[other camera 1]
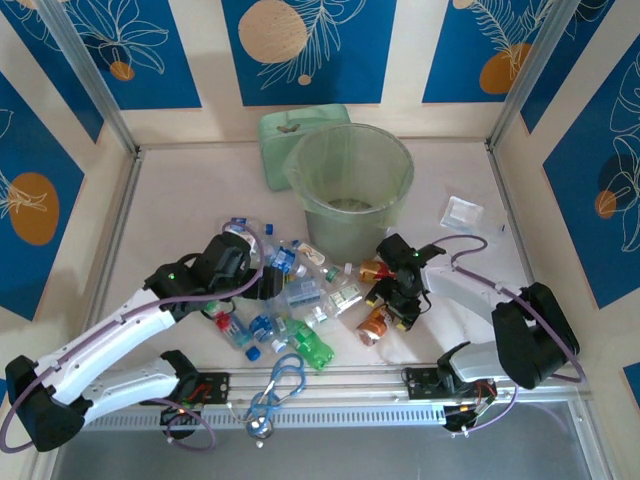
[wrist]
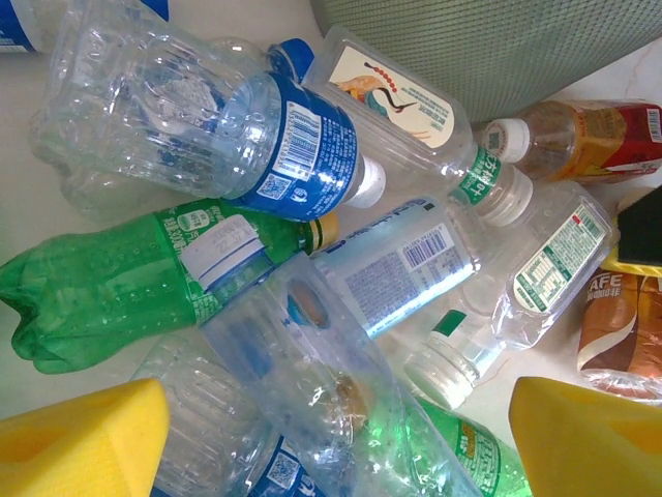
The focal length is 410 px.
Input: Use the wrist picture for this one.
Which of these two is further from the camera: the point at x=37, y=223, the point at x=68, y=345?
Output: the point at x=37, y=223
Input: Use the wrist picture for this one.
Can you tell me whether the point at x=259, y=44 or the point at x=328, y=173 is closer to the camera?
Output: the point at x=328, y=173
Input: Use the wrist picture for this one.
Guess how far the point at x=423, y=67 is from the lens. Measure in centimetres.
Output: approx. 23.9 cm
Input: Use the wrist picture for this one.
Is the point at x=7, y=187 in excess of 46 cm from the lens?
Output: no
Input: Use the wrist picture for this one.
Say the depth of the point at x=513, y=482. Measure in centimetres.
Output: approx. 21.9 cm
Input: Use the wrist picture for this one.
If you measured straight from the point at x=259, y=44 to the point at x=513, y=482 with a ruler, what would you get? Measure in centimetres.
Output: approx. 30.8 cm
